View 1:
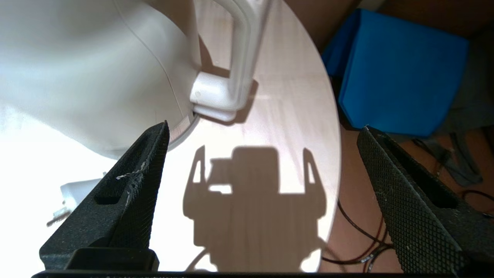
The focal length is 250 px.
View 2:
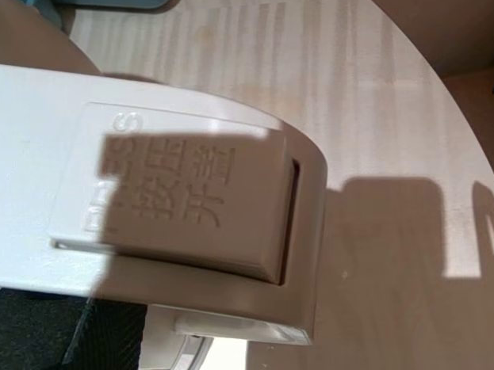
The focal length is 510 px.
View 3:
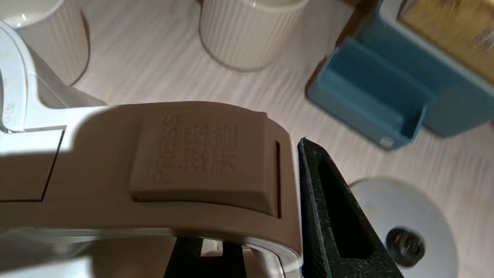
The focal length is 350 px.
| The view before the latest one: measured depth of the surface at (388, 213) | 235 mm |
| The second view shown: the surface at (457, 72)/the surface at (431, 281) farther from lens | The surface at (457, 72) |
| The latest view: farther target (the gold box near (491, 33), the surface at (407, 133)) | The surface at (407, 133) |
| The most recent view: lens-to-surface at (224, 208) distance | 66 mm |
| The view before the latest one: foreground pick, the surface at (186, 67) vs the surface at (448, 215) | The surface at (448, 215) |
